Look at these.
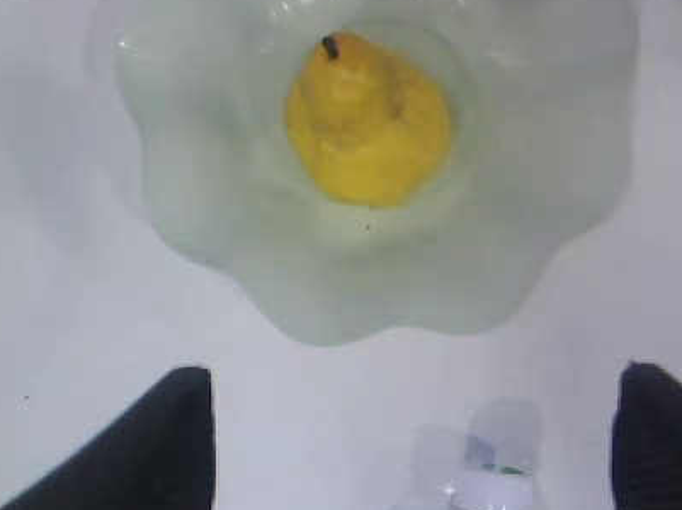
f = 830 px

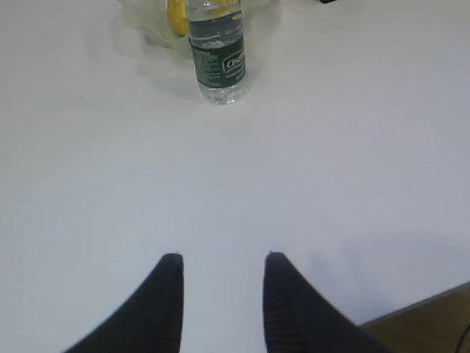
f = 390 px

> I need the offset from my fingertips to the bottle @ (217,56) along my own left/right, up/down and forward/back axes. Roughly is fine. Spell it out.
left three millimetres; up forty-four millimetres; forward three hundred thirty-six millimetres
